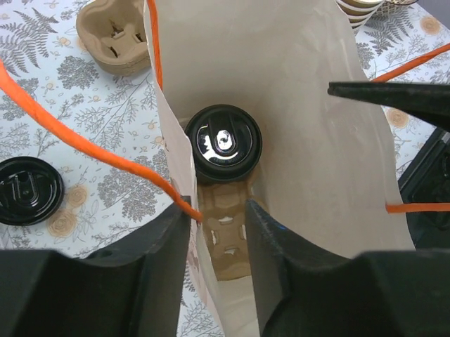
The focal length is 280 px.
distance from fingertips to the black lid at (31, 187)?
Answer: 33.1 cm
